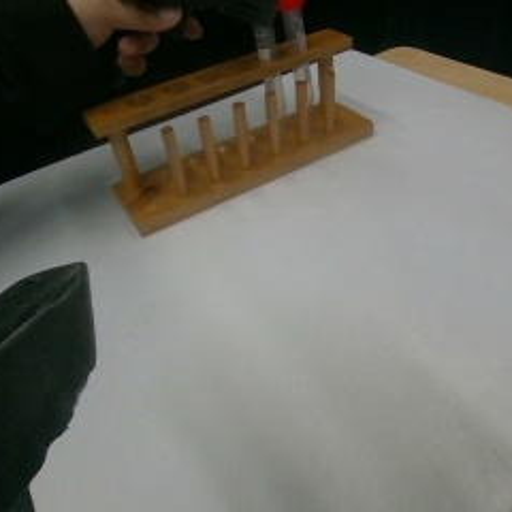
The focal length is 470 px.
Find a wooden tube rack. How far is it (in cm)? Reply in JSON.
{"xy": [201, 178], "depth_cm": 39.6}
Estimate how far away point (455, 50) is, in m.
1.432
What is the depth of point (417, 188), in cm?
38.0
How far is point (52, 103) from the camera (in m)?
0.334
